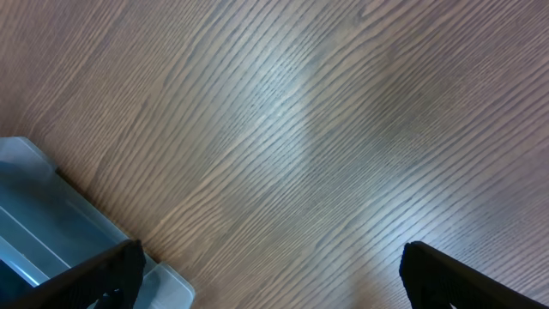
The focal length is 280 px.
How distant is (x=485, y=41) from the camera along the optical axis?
27.5cm

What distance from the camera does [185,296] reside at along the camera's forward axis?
39.5cm

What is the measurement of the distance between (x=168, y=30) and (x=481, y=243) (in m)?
0.445

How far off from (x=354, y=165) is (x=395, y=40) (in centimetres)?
14.0

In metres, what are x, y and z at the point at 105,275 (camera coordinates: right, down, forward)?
(-0.045, 0.033, 0.075)

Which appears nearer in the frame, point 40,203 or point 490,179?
point 490,179

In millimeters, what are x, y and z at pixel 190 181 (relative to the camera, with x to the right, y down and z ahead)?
(-108, 37, 369)

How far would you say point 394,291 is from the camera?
0.358 metres

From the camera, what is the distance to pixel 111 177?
389 mm

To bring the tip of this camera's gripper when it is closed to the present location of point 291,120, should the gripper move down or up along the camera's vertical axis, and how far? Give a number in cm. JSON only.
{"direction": "up", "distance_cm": 7.3}

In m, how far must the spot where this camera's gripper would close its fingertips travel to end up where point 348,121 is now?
0.249

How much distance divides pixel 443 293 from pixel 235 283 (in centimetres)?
37.0

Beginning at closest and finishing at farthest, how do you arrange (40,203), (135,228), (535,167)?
(535,167) < (40,203) < (135,228)

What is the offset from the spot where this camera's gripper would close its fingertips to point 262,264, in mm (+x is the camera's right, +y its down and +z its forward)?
(-13, 119, 287)

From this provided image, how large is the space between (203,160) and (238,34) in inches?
6.25

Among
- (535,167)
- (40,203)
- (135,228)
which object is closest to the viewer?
(535,167)

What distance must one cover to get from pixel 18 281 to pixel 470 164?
0.512 meters

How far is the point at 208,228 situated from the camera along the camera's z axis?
0.382m

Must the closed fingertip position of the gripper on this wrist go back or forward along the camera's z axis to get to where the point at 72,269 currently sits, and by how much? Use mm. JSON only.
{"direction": "back", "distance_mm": 25}

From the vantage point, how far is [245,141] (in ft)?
1.124

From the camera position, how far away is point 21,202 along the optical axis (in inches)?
12.87

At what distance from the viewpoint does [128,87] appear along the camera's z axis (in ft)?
1.153

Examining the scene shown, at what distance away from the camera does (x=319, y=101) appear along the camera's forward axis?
12.46 inches

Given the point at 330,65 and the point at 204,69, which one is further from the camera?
the point at 204,69

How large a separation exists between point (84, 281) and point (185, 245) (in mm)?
351

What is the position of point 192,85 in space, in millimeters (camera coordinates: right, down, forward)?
(-96, -82, 336)
